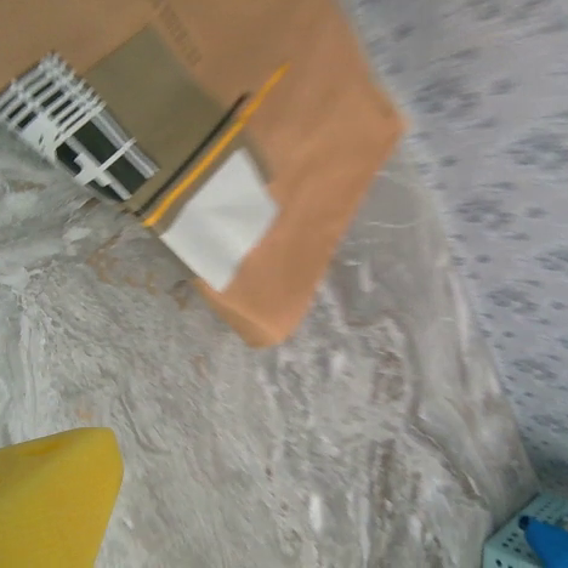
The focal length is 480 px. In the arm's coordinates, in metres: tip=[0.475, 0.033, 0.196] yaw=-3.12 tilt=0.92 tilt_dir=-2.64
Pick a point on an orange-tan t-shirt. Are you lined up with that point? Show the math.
Orange-tan t-shirt: at (314, 143)
Where the gripper would land, going straight down: (47, 339)
Offset right in the image ≈ 0.134 m
Offset up in the image ≈ 0.101 m
Image right, in the arm's axes = (cos(yaw), sin(yaw)) = (cos(-3.12), sin(-3.12)) = (-1.000, -0.022)
Image up, in the arm's axes = (-sin(yaw), cos(yaw)) = (0.022, -1.000)
Move = offset right × image right + offset up × image up = 0.134 × (-1.000, -0.022) + 0.101 × (0.022, -1.000) = (-0.132, -0.104) m
Goal = tip + move = (0.475, 0.033) + (-0.132, -0.104) = (0.343, -0.071) m
Distance to move = √((-0.132)² + (-0.104)²) = 0.168 m
Lined up (within 0.02 m)? 0.168 ≥ 0.02, so no
